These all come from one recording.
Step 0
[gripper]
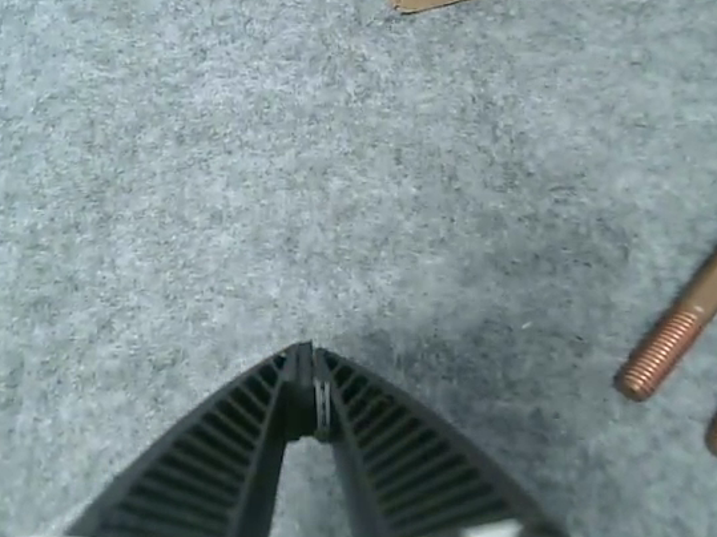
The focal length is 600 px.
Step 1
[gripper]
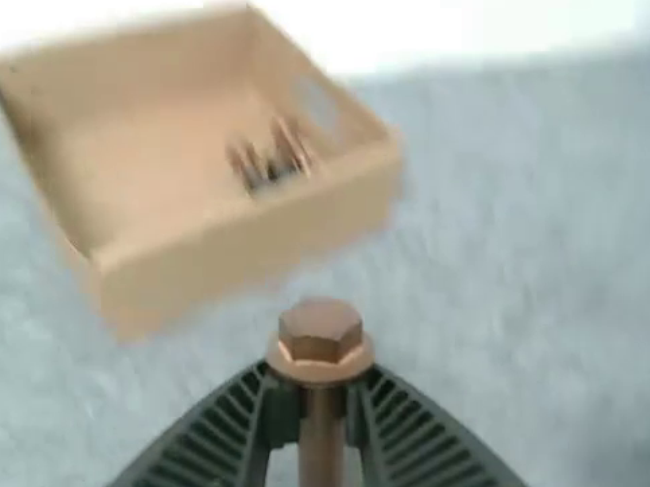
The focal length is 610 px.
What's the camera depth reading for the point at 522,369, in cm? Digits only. 35.2
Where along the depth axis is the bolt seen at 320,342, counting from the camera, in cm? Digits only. 11.8
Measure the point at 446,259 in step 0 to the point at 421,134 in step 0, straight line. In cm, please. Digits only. 4.7
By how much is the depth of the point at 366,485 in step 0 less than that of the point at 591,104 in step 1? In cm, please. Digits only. 46.1
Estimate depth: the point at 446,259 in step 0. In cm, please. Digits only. 18.4
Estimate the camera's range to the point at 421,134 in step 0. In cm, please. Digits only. 20.3
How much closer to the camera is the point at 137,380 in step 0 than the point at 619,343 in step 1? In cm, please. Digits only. 20.0
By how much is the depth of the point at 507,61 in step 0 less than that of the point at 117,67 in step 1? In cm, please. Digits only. 21.9
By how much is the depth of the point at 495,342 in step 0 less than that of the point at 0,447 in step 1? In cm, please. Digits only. 12.0
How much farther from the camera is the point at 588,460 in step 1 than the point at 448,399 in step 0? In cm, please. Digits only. 15.0
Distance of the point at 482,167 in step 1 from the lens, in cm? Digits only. 47.2
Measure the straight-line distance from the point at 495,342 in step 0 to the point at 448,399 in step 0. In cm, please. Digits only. 2.2
